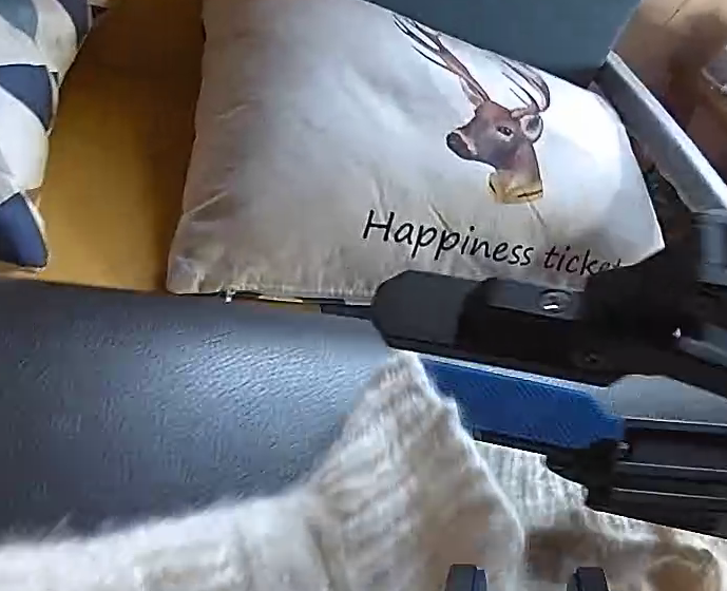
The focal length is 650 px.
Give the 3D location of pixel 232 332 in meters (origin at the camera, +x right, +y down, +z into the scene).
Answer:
(-0.038, 0.010, 0.185)

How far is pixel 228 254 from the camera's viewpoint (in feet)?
1.44

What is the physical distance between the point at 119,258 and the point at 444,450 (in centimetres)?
35.2

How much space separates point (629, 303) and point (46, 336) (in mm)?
139

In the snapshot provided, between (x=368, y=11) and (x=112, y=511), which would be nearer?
(x=112, y=511)

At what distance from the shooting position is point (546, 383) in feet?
0.53

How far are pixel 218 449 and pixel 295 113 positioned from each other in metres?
0.35

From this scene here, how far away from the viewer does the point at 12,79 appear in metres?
0.38

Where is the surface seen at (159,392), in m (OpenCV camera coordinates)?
(-0.053, 0.022, 0.160)

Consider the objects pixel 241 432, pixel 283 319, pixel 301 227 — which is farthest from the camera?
pixel 301 227

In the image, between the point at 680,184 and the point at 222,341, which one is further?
the point at 680,184

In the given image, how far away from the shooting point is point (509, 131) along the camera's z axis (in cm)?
55.3

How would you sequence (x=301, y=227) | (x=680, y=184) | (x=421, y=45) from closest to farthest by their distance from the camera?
1. (x=301, y=227)
2. (x=421, y=45)
3. (x=680, y=184)

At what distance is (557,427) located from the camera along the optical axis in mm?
157

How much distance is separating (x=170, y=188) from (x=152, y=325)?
0.35 meters

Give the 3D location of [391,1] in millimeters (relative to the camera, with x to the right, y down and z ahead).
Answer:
(14, -303, 625)

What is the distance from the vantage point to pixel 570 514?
0.18 metres

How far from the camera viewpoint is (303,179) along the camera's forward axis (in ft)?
1.49

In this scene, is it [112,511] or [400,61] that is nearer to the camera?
[112,511]

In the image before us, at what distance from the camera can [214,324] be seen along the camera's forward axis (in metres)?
0.18

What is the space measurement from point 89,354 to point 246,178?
11.88 inches

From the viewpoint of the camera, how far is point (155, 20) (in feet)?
1.83
